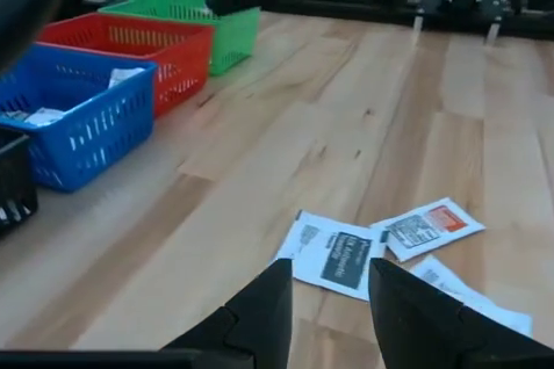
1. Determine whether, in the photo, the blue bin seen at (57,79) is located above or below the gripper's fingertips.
above
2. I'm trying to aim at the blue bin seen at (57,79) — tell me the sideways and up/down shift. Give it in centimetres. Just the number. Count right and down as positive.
(-22.0, -5.4)
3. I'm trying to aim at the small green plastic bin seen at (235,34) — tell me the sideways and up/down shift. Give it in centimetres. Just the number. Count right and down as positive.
(-8.0, -9.9)
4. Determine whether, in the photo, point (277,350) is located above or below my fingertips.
below
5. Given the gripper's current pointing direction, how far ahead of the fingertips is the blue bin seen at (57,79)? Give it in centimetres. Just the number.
24.5
